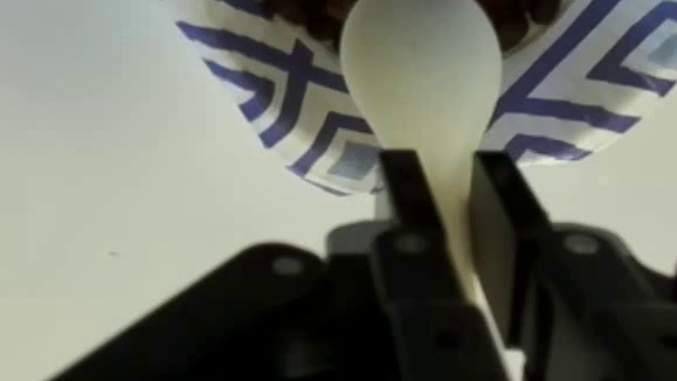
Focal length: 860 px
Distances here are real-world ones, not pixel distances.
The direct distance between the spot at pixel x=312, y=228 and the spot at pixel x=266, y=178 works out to 2.3 cm.
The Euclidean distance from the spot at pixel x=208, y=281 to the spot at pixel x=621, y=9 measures 14.6 cm.
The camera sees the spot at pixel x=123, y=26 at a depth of 22.8 cm.
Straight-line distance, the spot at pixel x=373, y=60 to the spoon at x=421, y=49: 1.0 cm.
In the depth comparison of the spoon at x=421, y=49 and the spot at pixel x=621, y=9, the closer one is the spoon at x=421, y=49.
